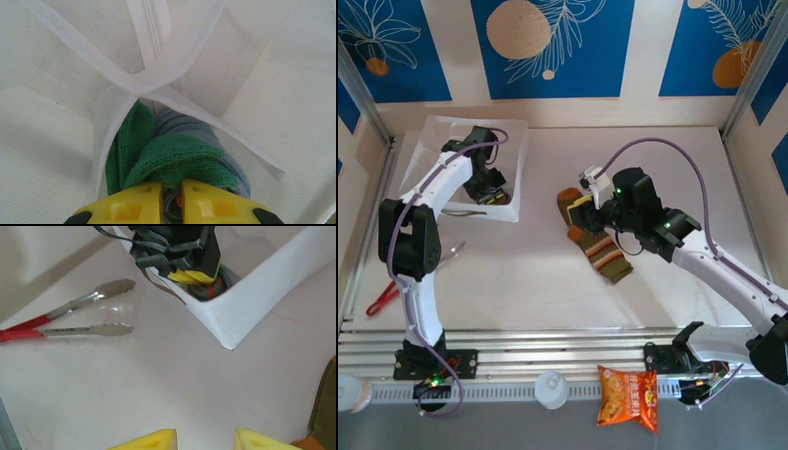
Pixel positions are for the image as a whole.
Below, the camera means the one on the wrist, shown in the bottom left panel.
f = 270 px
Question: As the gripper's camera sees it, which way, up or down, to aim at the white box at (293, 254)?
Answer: up

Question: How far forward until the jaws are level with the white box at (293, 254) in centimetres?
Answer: around 31.2 centimetres

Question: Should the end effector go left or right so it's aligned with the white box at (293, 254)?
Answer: right

